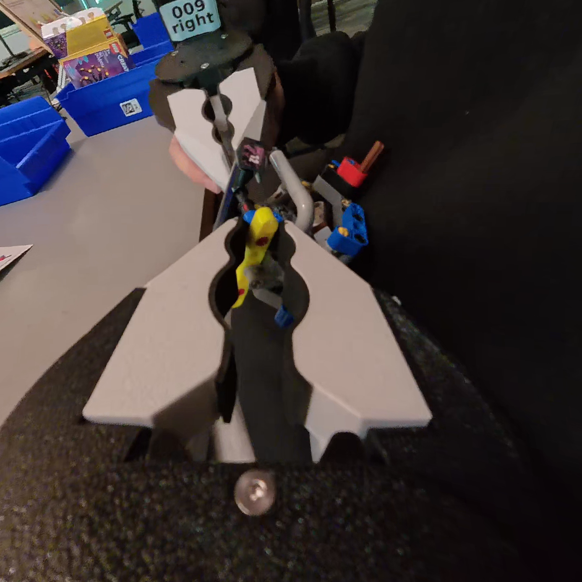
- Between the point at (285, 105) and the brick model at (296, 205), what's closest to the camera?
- the brick model at (296, 205)
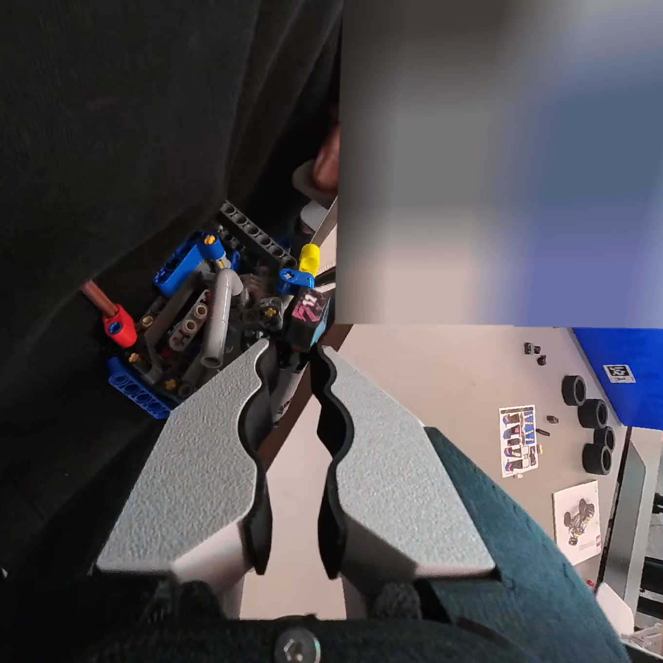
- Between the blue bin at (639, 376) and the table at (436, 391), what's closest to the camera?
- the table
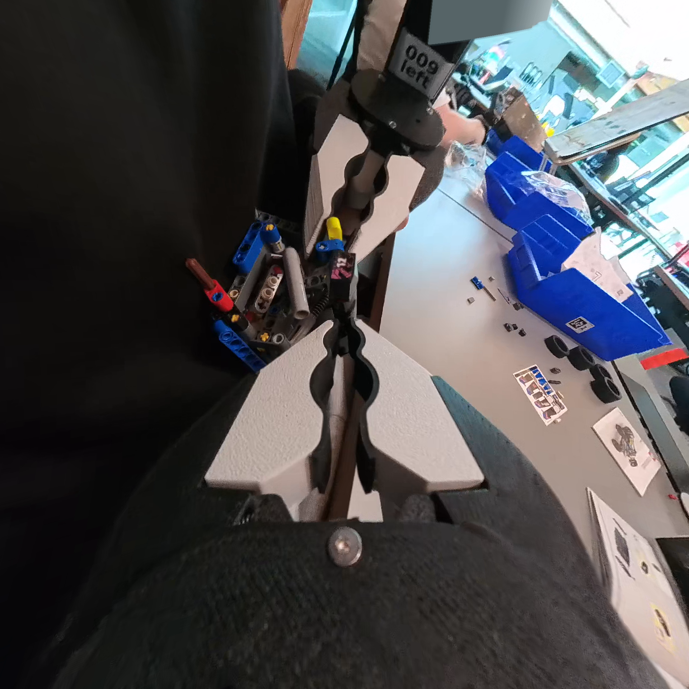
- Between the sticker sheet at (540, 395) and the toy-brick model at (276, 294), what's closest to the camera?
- the toy-brick model
